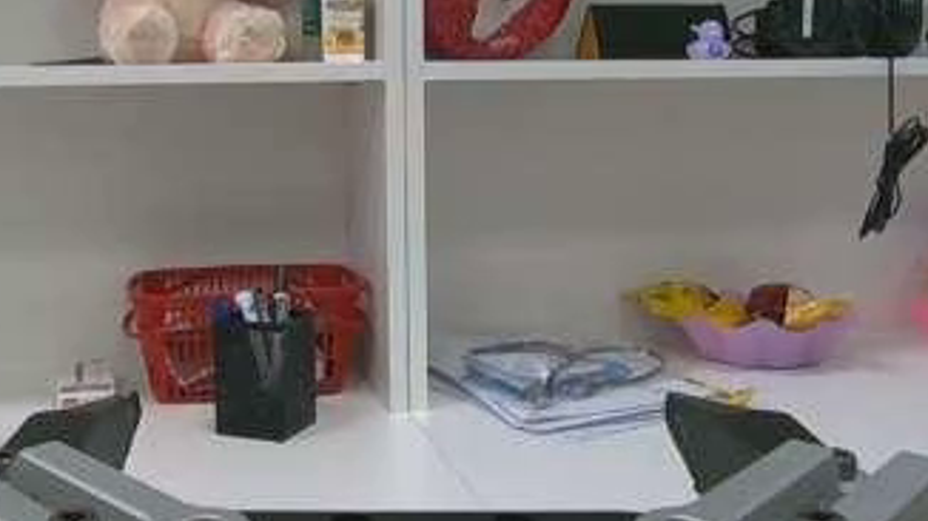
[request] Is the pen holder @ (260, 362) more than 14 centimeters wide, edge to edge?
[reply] Nope.
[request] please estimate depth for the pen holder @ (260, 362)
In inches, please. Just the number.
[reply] 39.1
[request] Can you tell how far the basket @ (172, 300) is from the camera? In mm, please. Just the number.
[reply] 1086
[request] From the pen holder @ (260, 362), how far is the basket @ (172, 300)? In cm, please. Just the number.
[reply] 13.9
